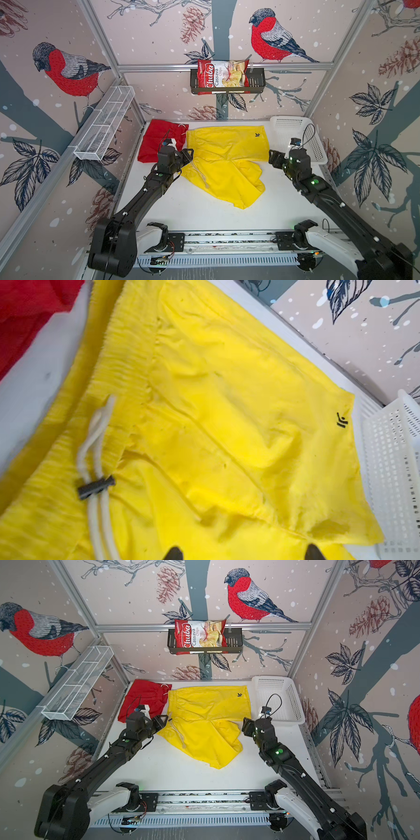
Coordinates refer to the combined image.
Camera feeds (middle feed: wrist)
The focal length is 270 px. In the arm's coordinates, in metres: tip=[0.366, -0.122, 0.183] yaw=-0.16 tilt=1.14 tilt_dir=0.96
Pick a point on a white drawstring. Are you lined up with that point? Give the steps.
White drawstring: at (98, 528)
Going straight down, the gripper lands at: (98, 559)
Offset right in the picture ≈ -0.004 m
Offset up in the picture ≈ 0.017 m
Picture right, in the arm's axes = (cos(yaw), sin(yaw)) = (cos(-0.16), sin(-0.16)) = (0.987, -0.159)
Picture up, in the arm's axes = (-sin(yaw), cos(yaw)) = (0.159, 0.987)
Move = offset right × picture right + offset up × picture up = -0.004 × (0.987, -0.159) + 0.017 × (0.159, 0.987) = (-0.001, 0.017) m
Target = tip + move = (0.366, -0.122) + (-0.001, 0.017) = (0.365, -0.105) m
Length of the move = √((-0.001)² + 0.017²) = 0.017 m
Lined up (within 0.02 m)? 0.017 < 0.02, so yes
